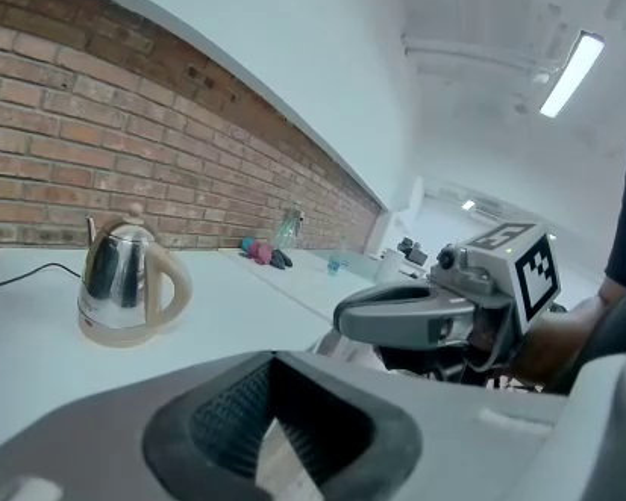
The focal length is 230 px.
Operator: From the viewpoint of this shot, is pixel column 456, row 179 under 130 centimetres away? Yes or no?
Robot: no
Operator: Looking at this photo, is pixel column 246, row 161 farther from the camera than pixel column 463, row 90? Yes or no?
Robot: no
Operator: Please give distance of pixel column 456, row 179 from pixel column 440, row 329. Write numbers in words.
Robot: three hundred seventy-five centimetres
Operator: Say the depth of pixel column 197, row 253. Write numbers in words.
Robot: eighty-three centimetres
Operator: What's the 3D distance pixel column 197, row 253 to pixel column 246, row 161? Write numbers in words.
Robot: forty-five centimetres
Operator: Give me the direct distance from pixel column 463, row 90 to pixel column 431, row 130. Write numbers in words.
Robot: eighty-three centimetres
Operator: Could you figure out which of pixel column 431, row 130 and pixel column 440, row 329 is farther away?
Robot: pixel column 431, row 130
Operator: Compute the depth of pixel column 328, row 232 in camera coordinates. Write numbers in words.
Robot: two hundred one centimetres
